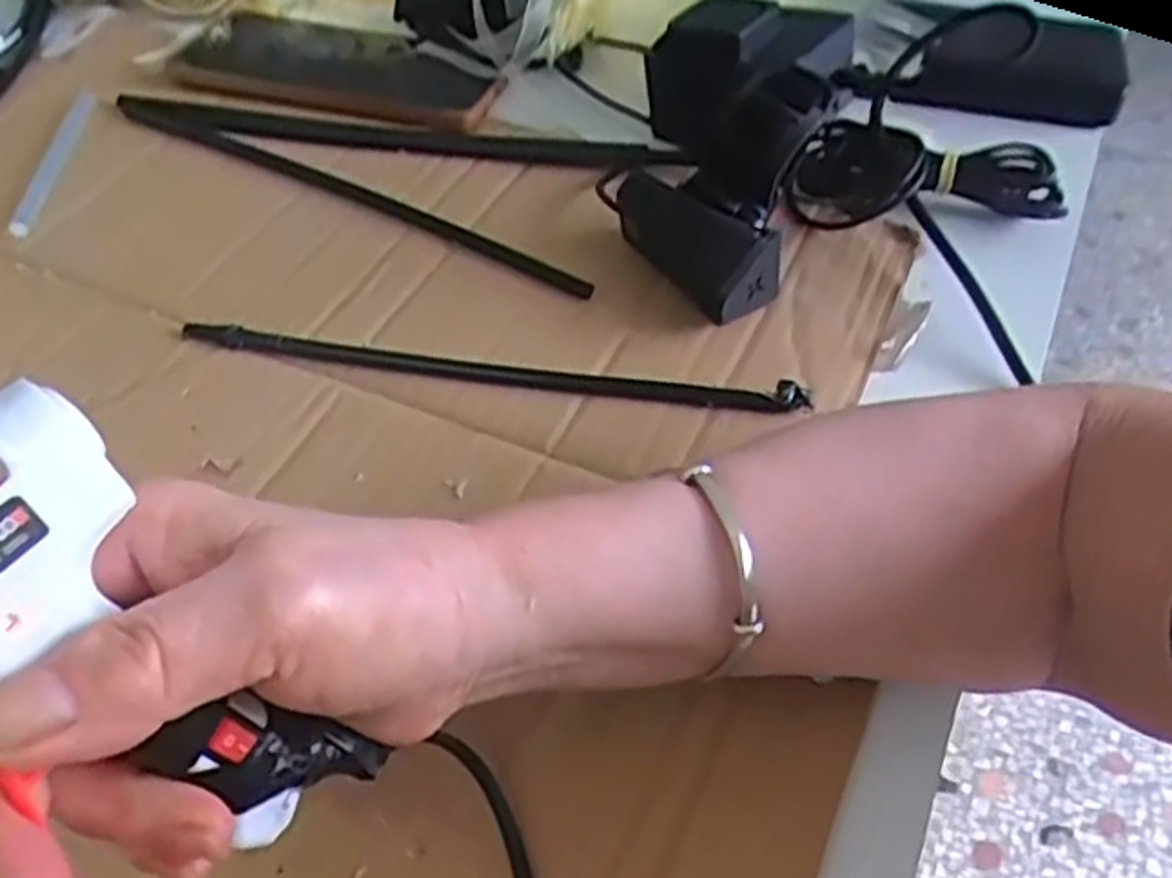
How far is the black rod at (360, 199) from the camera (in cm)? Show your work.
Edges: (115, 101), (594, 292)
True size: about 23.7 cm
Size in the image = sqrt((594 - 115)^2 + (292 - 101)^2) = 516 px
Focal length: about 1030 px
Depth = focal length * true size / size in the image = 1030 * 23.7 / 516 = 47.3 cm
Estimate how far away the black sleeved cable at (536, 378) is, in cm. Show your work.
Edges: (196, 339), (813, 401)
True size: about 23.8 cm
Size in the image = sqrt((813 - 196)^2 + (401 - 339)^2) = 620 px
Depth = focal length * true size / size in the image = 1030 * 23.8 / 620 = 39.5 cm
